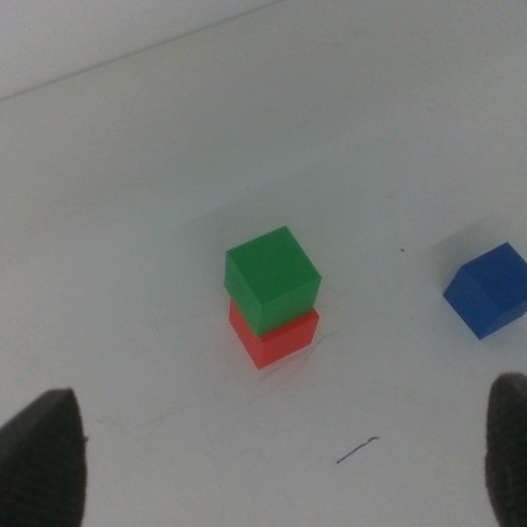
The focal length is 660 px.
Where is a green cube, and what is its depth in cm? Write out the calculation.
Pixel: (271, 275)
Opposite edges: (253, 240), (291, 319)
Span in the image = √((291 - 253)² + (319 - 240)²) = 88 px
True span ≈ 6.5 cm
Depth = focal length · true span / span in the image = 660 · 6.5 / 88 = 48.8 cm
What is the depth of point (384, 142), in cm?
67.0
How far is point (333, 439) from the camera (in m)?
0.502
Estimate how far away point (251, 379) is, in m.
0.524
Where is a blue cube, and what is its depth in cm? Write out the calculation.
Pixel: (495, 287)
Opposite edges: (461, 315), (526, 263)
Span in the image = √((526 - 461)² + (315 - 263)²) = 83 px
True span ≈ 6.7 cm
Depth = focal length · true span / span in the image = 660 · 6.7 / 83 = 53.3 cm
